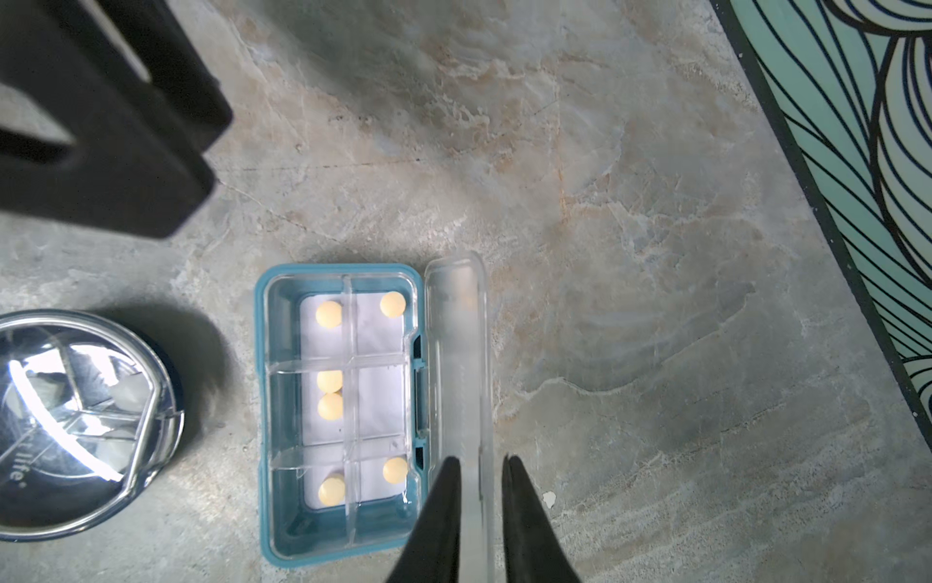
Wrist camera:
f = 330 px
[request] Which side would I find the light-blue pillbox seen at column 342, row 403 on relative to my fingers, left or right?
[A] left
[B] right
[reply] [A]
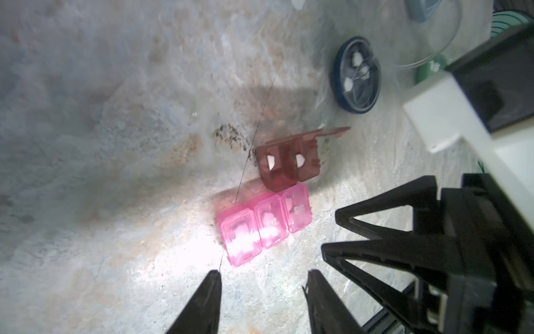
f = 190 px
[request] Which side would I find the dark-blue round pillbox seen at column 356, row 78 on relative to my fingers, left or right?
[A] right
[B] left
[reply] [A]
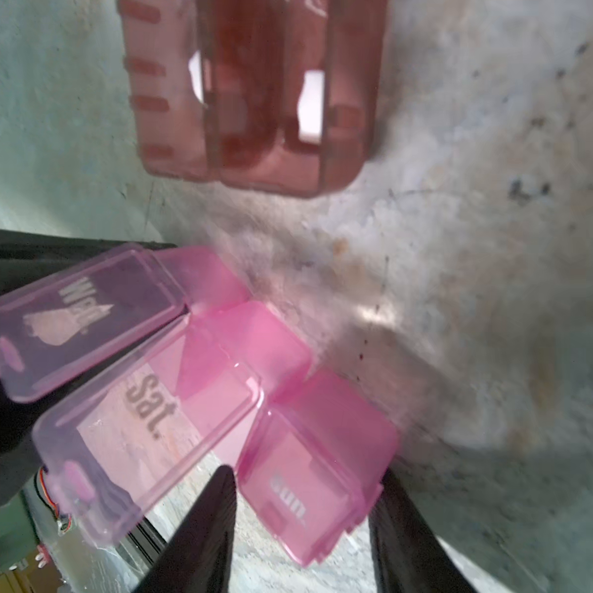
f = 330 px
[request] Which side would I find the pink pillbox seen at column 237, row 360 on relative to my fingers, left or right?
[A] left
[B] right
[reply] [A]
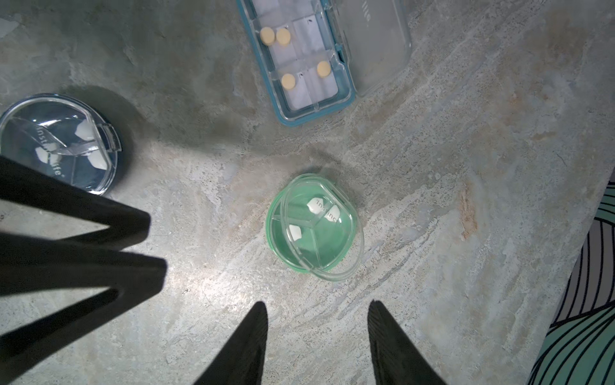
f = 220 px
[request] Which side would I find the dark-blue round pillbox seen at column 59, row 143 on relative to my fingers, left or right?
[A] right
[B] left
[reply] [B]
